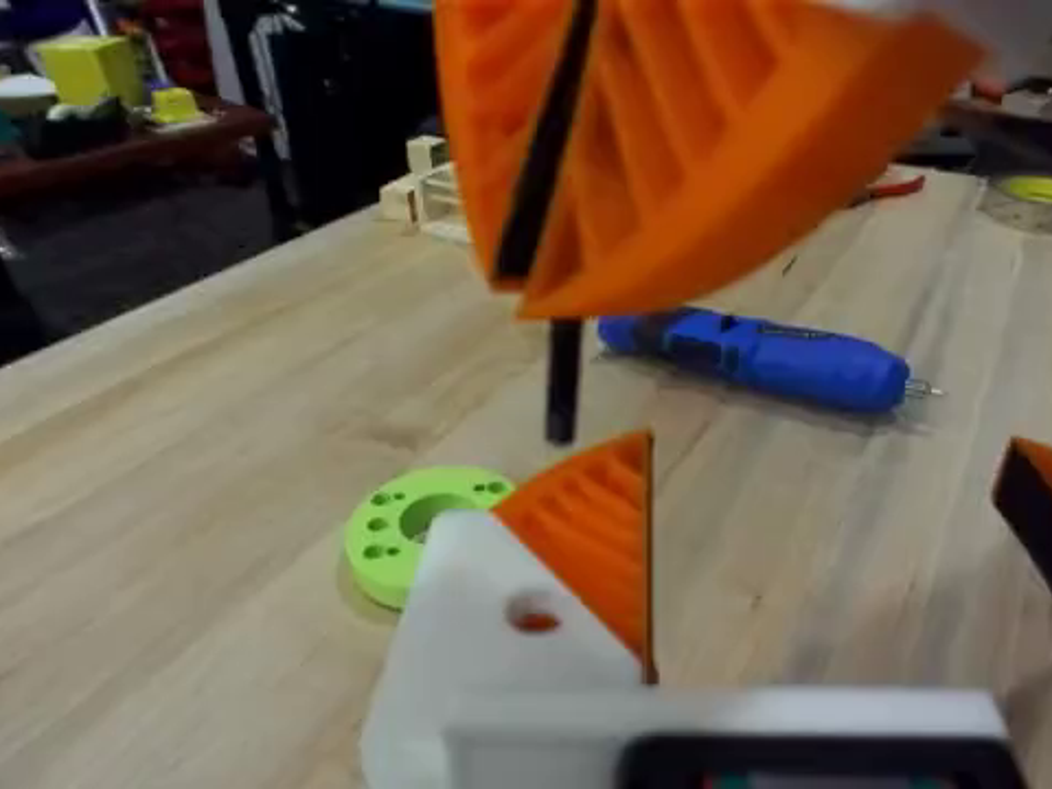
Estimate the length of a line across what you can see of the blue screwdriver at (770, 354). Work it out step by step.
Physical span ≈ 4.1 cm
Opposite edges: (763, 390), (777, 325)
Span in pixels = √((777 − 763)² + (390 − 325)²) = 66 px
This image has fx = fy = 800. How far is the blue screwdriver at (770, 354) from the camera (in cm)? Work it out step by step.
Depth = focal length × physical span ÷ span in pixels = 800 × 4.1 ÷ 66 = 49.7 cm
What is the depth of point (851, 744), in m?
0.084
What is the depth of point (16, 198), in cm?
121.2
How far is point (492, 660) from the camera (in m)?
0.104
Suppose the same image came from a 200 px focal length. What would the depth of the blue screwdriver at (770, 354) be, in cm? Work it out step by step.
Depth = focal length × physical span ÷ span in pixels = 200 × 4.1 ÷ 66 = 12.4 cm
